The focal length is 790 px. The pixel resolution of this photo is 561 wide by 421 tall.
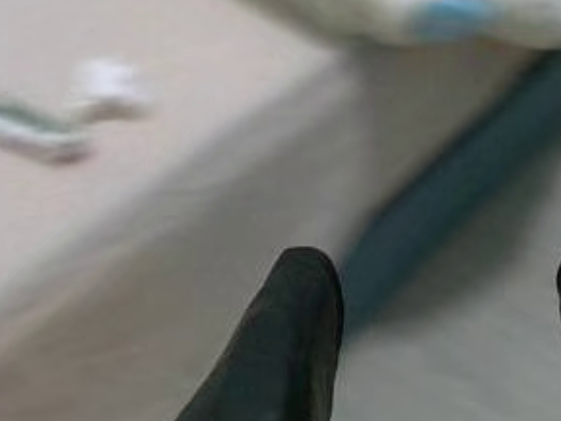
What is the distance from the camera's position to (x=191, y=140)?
2.182 feet

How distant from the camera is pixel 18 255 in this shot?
1.947 feet

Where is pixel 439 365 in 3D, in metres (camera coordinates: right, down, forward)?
(0.204, 0.198, 1.001)

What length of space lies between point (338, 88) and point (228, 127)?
125 mm

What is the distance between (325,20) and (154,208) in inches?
9.83

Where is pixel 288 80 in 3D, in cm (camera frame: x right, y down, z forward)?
(0.8, -11.7, 71.4)

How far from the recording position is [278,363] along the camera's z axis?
75mm

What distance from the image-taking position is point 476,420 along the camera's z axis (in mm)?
943

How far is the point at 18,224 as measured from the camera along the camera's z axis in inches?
23.90

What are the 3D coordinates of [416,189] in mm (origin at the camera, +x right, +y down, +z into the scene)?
(171, -27, 979)

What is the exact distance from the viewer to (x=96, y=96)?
0.692 metres

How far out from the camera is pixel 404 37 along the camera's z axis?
67.4cm

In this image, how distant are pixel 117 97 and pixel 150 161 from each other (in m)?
0.077

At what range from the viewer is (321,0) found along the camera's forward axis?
2.391ft

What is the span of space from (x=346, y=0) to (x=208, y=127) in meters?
0.164

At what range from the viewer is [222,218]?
694 mm
